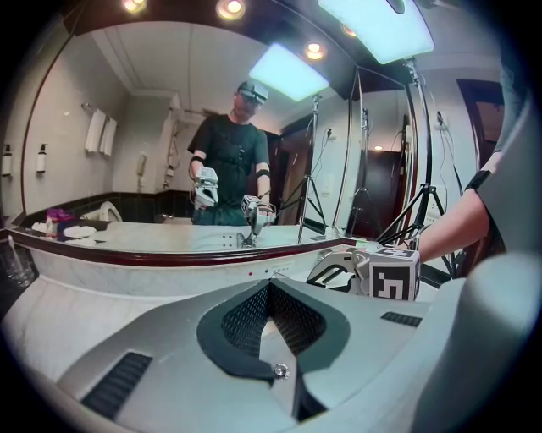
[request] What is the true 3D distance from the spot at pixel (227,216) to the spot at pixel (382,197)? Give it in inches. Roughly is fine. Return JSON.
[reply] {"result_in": 42}
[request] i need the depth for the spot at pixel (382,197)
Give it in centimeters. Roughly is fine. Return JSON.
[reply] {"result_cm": 67}
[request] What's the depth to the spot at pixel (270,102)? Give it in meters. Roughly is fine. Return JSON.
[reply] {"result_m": 1.36}
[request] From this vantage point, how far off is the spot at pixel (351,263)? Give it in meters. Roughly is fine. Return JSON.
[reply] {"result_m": 0.20}
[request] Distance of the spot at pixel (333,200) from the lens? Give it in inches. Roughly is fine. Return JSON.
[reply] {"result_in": 37}
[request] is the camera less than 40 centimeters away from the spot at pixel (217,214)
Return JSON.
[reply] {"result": false}
